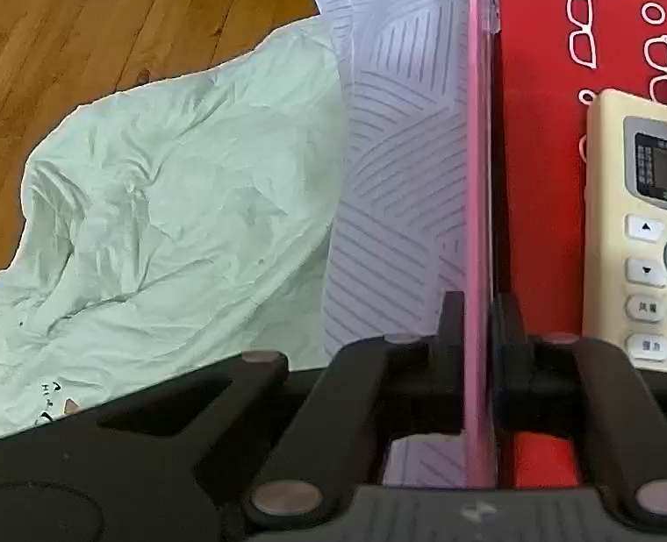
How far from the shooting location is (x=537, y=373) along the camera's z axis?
9.5 cm

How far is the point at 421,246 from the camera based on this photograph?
0.692 ft

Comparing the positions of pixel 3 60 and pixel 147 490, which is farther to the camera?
pixel 3 60

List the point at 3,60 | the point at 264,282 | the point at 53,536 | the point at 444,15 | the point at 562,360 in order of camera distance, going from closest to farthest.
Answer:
1. the point at 53,536
2. the point at 562,360
3. the point at 444,15
4. the point at 264,282
5. the point at 3,60

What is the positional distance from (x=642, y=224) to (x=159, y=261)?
54.1 centimetres

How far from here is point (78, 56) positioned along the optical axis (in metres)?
0.85

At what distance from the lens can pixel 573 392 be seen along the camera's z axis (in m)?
0.09

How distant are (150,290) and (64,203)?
14.5 cm

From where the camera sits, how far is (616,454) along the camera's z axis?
0.07 metres

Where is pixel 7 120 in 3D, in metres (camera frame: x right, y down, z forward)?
(-0.470, -0.186, 0.831)

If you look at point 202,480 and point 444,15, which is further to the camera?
point 444,15

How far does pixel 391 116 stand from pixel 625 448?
18.5 cm

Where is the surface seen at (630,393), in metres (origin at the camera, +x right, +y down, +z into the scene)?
(0.037, 0.017, 0.077)

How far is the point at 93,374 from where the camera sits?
60.8 centimetres

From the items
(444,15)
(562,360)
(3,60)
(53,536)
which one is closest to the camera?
(53,536)

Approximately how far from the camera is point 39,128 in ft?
2.65

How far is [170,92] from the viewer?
70.5 centimetres

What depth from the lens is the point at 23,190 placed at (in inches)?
25.65

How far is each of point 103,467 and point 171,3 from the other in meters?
0.89

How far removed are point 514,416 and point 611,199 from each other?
4.17 inches

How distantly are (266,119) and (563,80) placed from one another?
0.51 metres

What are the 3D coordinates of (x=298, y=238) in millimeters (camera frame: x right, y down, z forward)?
(-33, -30, 621)

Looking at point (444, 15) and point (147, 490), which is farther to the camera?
point (444, 15)
